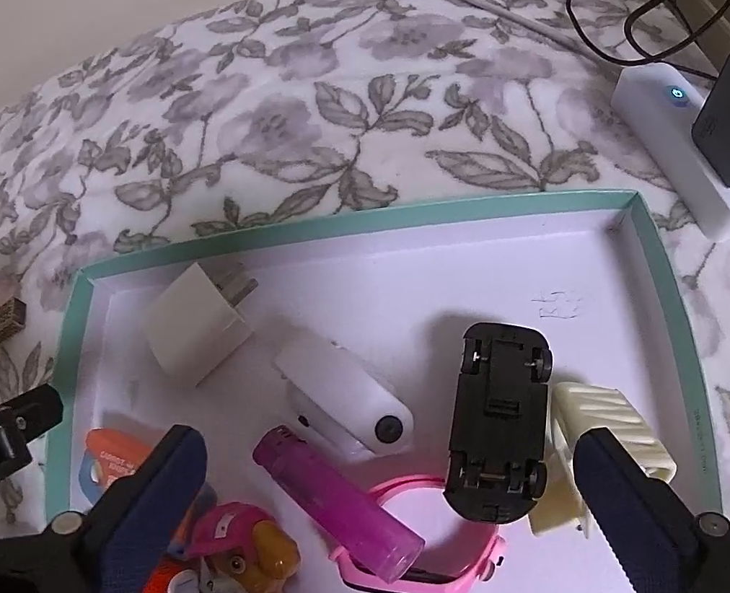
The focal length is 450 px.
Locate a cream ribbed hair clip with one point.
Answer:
(613, 426)

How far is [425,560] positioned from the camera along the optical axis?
0.499 ft

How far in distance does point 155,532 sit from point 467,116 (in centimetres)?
25.0

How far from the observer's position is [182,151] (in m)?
0.27

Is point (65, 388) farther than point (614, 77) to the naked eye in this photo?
No

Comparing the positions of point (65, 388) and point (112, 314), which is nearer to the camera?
point (65, 388)

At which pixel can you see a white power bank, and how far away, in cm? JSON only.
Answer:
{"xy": [692, 159], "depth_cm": 17.9}

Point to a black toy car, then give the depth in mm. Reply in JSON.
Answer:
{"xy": [498, 419], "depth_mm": 147}

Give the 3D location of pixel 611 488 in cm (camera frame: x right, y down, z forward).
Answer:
(5.4, 4.2, 8.0)

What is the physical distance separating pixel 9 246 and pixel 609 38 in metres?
0.50

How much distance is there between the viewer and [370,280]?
0.21m

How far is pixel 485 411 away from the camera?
14.8 centimetres

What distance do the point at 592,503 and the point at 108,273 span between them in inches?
9.50

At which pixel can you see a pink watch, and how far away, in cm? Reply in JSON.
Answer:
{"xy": [436, 549], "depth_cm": 15.3}

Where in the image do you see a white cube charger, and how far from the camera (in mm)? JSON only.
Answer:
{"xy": [198, 325], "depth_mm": 183}

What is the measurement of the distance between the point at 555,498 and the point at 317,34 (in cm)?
34.1

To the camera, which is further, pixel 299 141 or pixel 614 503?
pixel 299 141

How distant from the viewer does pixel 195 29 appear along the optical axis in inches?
13.77

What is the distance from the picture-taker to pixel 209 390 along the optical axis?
0.20m

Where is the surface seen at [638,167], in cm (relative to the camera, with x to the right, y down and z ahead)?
(15.5, -7.5, 21.1)

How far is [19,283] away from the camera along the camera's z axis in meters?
0.26

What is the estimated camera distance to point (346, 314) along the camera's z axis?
0.661 ft

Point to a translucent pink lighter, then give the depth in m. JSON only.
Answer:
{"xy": [339, 502], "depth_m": 0.144}
